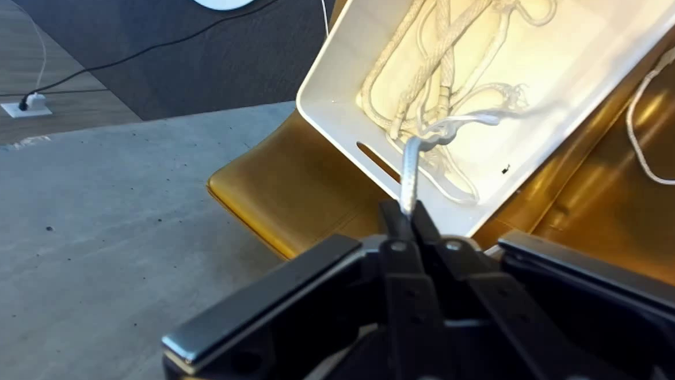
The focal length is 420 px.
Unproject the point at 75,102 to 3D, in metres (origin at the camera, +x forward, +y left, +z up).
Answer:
(1.743, 1.097, 0.367)

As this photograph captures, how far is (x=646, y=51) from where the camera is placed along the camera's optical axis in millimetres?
382

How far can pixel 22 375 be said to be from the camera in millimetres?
400

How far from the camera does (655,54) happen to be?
1.687 ft

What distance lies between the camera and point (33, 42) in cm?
190.2

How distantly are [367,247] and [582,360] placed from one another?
0.065 m

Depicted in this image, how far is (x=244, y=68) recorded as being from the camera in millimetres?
1607

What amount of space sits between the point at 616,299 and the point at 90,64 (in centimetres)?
231.1

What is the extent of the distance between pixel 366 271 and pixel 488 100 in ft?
1.771

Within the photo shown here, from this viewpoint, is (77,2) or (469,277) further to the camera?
(77,2)

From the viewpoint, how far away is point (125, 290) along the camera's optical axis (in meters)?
0.529

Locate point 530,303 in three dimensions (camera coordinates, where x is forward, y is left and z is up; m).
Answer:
(0.094, -0.043, -0.025)

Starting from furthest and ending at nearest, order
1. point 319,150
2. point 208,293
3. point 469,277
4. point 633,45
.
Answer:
point 319,150 → point 208,293 → point 633,45 → point 469,277

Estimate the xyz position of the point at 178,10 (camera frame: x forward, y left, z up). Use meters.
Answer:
(1.674, 0.639, 0.721)

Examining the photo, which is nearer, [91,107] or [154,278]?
[154,278]

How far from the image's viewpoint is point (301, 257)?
12.0cm

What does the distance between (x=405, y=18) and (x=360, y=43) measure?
92mm

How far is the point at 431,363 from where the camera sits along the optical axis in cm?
7.4

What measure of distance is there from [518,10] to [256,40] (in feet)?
3.870

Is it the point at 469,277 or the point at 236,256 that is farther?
the point at 236,256

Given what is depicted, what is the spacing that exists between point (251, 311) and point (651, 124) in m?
0.616

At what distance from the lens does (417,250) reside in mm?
126

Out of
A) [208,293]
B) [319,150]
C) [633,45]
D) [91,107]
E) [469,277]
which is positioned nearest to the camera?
[469,277]
